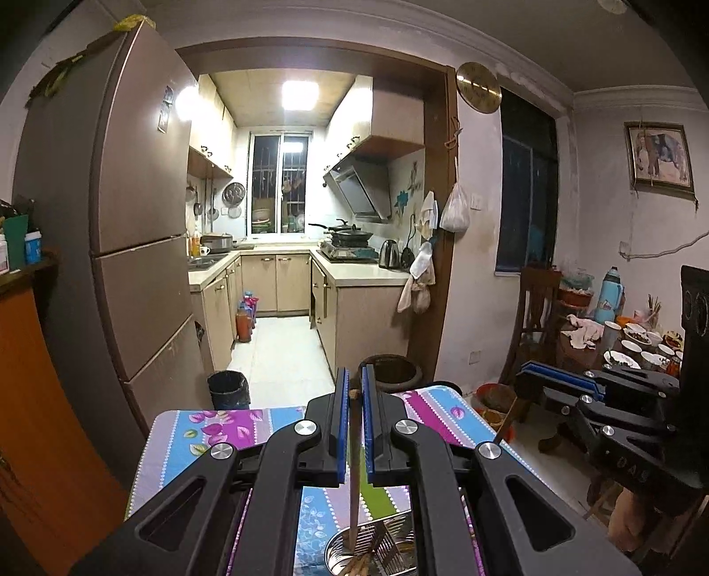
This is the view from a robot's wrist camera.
nearer of the floral striped cloth at (x=213, y=426) and the chair at (x=534, y=319) ... the floral striped cloth
viewer distance to the spot at (x=212, y=383) ... 1.41 m
the spot at (x=466, y=385) vs the spot at (x=463, y=311) nearer camera ... the spot at (x=463, y=311)
measured depth of the spot at (x=563, y=264) ... 1.70 m
sensor-to-spot at (x=352, y=310) distance ... 1.65 m
